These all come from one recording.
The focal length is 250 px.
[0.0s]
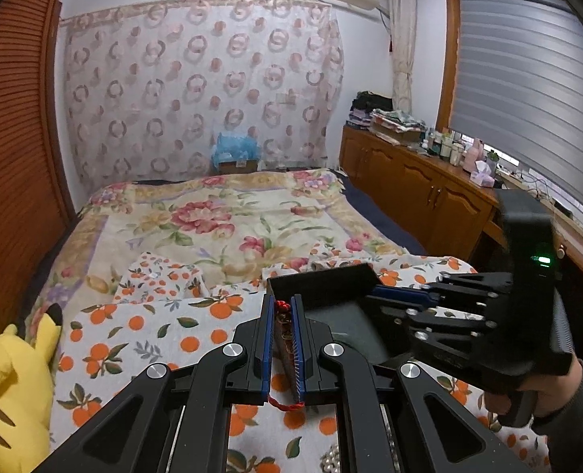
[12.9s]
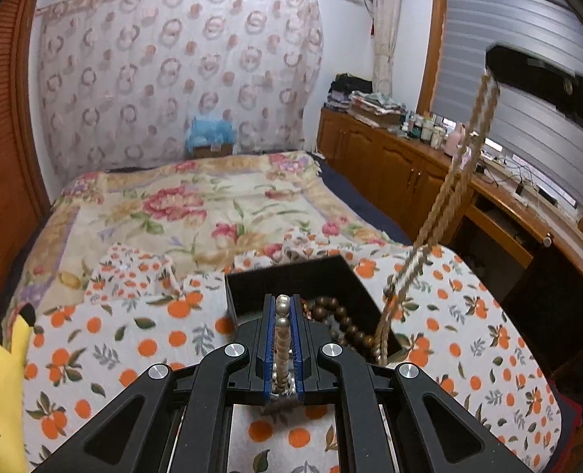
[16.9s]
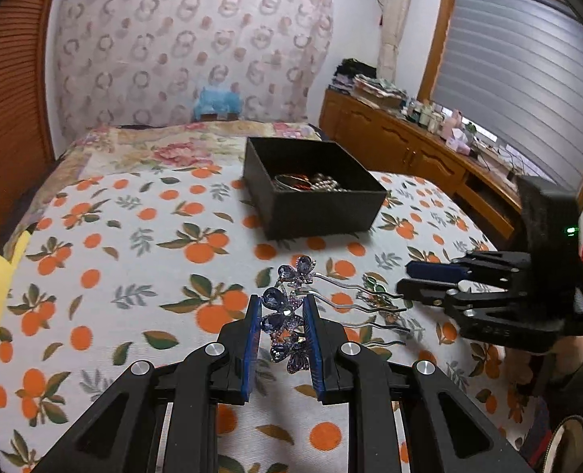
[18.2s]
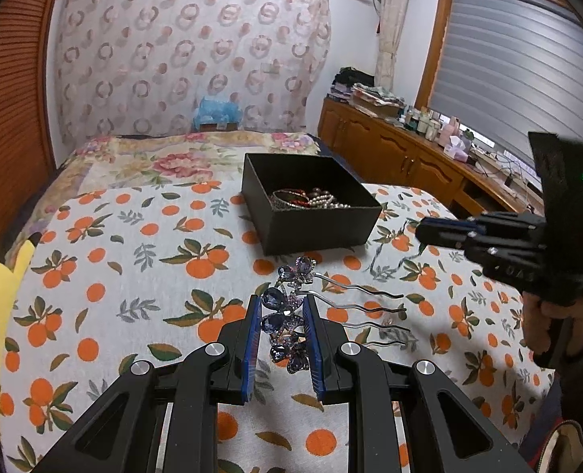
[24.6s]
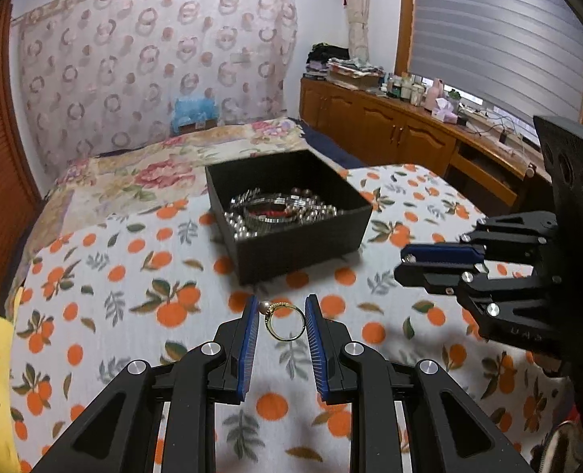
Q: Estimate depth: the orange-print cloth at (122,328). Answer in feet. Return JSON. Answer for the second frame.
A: {"value_ft": 0.7}
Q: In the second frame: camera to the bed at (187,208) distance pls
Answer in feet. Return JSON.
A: {"value_ft": 2.9}
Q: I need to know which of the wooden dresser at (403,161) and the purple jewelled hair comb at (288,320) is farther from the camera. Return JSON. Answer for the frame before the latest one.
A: {"value": "wooden dresser"}
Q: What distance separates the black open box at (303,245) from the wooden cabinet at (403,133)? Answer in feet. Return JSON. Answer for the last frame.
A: {"value_ft": 4.7}
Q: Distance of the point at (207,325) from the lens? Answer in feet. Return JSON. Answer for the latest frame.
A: {"value_ft": 0.6}
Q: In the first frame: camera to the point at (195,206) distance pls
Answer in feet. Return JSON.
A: {"value_ft": 3.5}
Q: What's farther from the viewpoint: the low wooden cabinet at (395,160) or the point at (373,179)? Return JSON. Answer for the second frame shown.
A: {"value": "point at (373,179)"}
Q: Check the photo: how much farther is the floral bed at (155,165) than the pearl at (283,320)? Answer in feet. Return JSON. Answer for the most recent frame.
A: {"value_ft": 2.6}
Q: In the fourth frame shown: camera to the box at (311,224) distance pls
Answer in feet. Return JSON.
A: {"value_ft": 0.8}
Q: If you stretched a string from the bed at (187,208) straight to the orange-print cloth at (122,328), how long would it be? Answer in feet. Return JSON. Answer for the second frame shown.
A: {"value_ft": 2.5}
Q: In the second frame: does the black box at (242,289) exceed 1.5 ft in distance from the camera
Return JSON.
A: {"value": false}
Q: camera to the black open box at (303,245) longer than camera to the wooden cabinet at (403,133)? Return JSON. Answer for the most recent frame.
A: {"value": false}
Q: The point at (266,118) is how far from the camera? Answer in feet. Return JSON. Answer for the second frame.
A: {"value_ft": 6.1}
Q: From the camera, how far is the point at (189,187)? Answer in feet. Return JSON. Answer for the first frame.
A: {"value_ft": 3.9}
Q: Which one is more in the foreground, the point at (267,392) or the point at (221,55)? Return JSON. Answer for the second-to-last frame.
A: {"value": "point at (267,392)"}
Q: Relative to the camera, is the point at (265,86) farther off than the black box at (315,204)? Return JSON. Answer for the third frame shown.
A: {"value": true}
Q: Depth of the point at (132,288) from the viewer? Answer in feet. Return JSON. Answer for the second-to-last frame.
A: {"value_ft": 0.6}
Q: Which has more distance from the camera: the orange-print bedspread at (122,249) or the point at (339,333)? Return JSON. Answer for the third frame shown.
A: {"value": "orange-print bedspread at (122,249)"}
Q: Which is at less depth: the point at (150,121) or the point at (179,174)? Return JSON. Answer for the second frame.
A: {"value": "point at (179,174)"}
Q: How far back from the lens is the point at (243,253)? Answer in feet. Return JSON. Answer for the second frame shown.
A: {"value_ft": 2.2}
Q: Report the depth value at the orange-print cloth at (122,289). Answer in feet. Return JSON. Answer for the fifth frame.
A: {"value_ft": 0.6}
